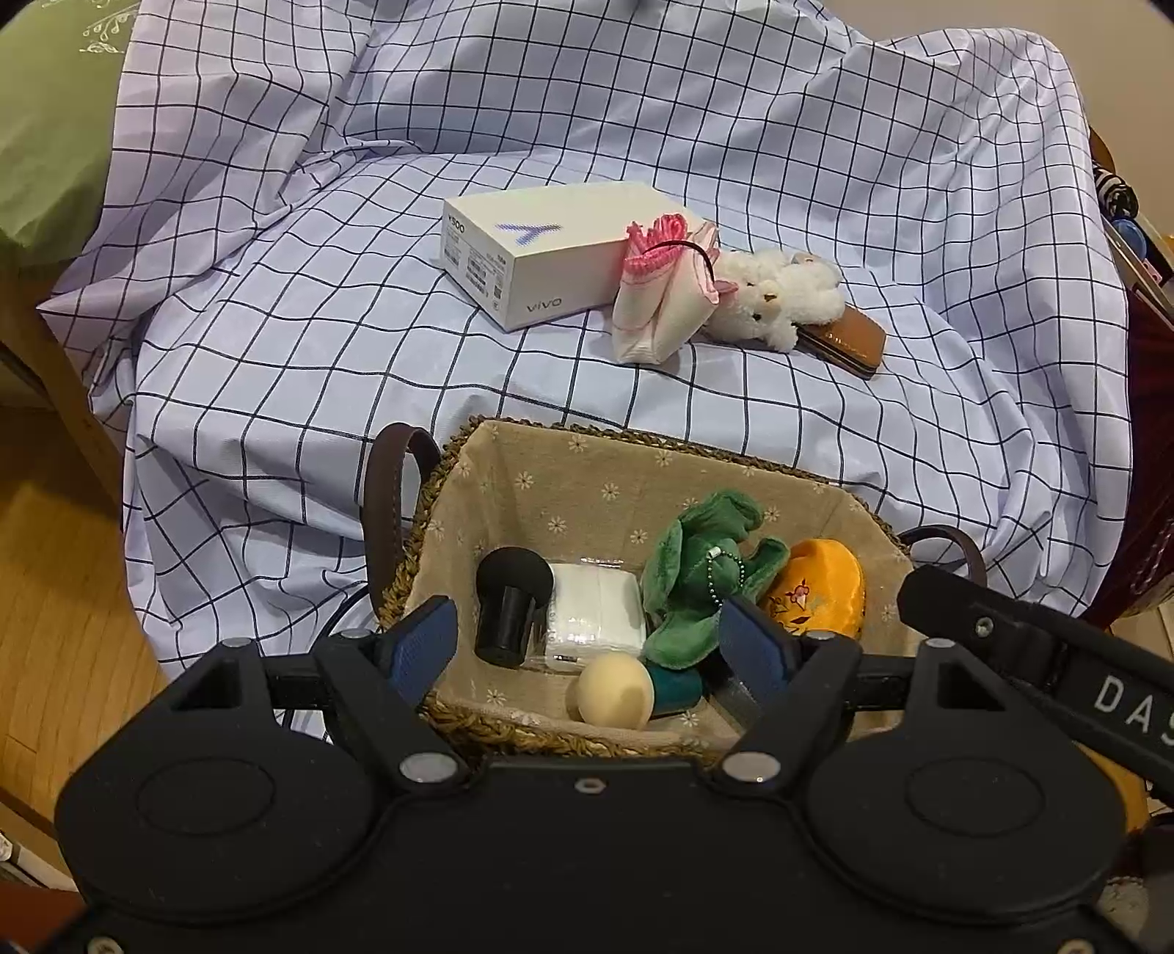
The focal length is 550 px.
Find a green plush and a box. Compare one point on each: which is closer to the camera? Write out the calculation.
Green plush: at (674, 584), depth ≈ 24.4 cm
Box: at (540, 253), depth ≈ 28.9 cm
Depths: 24.4 < 28.9
Closer to the camera: green plush
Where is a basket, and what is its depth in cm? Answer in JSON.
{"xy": [556, 492], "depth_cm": 28.9}
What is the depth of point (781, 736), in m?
0.065
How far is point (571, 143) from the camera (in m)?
0.516
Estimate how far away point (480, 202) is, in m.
0.319
